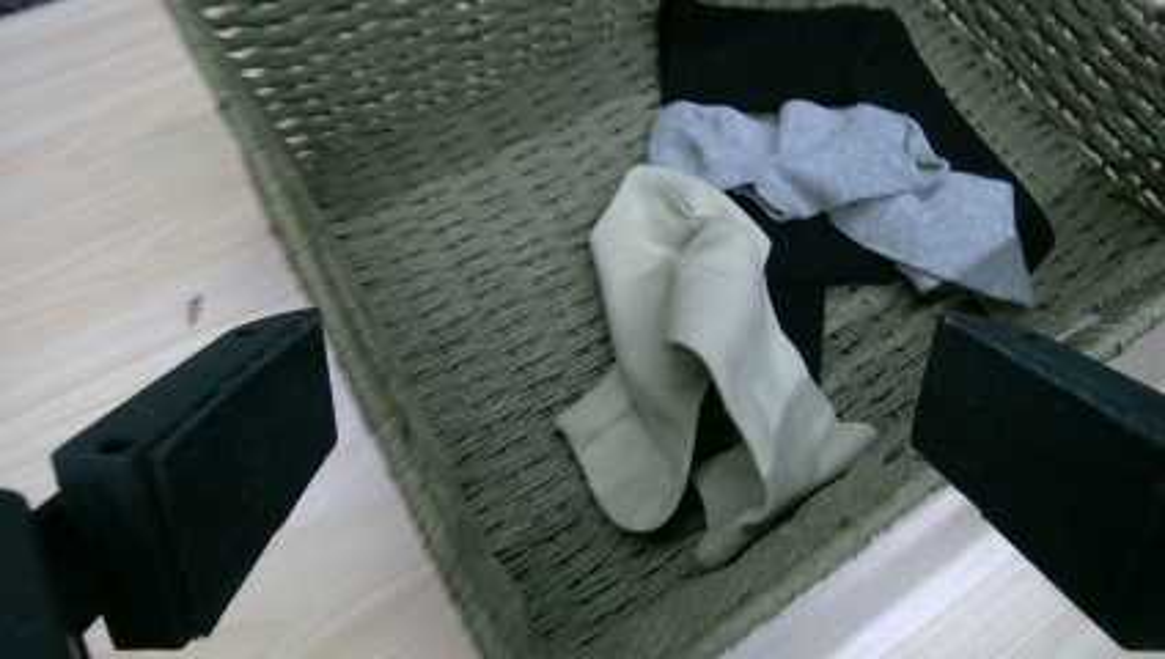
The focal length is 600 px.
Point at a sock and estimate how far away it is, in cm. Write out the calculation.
Location: (847, 160)
Edge pixels: (711, 107), (1021, 254)
Apparent span = √((1021 - 711)² + (254 - 107)²) = 343 px
Physical span ≈ 16.3 cm
Distance = focal length × physical span / apparent span = 600 × 16.3 / 343 = 28.5 cm
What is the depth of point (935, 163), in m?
0.290
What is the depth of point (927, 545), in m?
0.252
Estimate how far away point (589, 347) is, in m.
0.271
